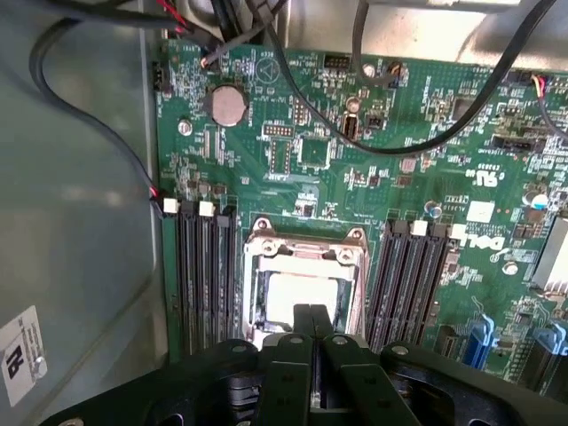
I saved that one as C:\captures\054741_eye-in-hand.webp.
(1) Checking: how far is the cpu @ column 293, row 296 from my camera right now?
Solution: 0.219 m
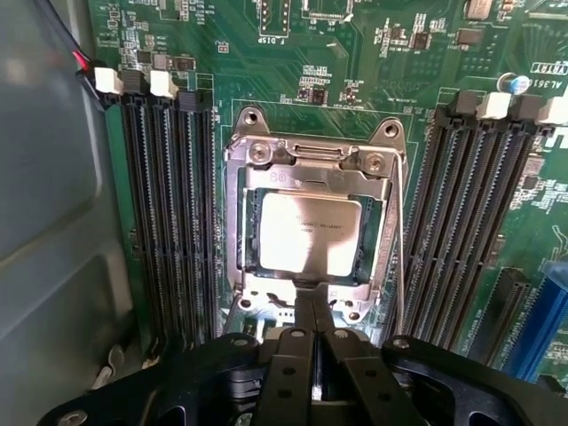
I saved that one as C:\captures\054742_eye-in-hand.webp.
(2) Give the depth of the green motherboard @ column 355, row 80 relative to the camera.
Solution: 0.133 m
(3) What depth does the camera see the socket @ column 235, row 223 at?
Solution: 0.161 m
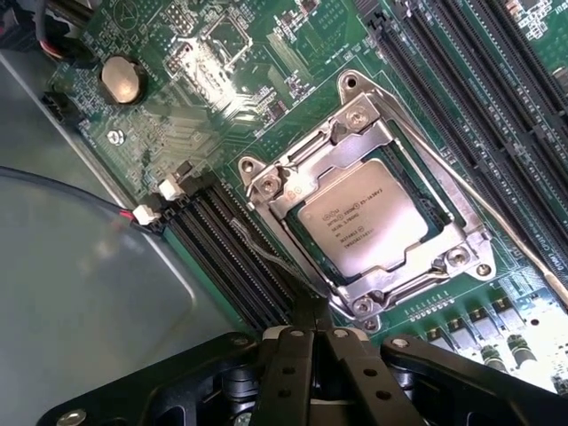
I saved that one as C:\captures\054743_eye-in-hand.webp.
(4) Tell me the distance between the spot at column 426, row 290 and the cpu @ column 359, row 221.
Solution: 0.043 m
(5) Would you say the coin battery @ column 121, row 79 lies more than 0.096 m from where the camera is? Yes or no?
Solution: yes
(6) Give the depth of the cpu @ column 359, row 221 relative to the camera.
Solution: 0.146 m
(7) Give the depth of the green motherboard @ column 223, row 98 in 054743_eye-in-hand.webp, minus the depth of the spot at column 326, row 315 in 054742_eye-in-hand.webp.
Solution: 0.020 m
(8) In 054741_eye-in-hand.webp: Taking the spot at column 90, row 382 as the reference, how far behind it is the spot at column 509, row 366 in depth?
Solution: 0.071 m
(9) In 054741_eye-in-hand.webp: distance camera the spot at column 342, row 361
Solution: 0.093 m
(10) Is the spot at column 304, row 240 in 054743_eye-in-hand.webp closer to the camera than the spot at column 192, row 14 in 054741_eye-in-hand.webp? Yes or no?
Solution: yes
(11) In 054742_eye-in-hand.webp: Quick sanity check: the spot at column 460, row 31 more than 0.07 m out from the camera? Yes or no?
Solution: yes
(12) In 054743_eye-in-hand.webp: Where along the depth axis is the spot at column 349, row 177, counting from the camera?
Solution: 0.142 m
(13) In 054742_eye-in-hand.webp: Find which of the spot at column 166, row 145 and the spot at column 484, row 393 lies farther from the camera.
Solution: the spot at column 166, row 145
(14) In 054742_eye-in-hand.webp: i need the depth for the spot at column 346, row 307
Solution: 0.174 m
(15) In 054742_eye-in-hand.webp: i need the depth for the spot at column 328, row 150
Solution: 0.139 m
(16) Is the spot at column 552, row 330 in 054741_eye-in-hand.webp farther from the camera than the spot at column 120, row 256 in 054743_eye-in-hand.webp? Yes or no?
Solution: yes
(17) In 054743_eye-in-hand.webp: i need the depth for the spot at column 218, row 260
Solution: 0.177 m
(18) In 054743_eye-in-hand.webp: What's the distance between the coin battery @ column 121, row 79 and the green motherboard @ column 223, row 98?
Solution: 0.049 m
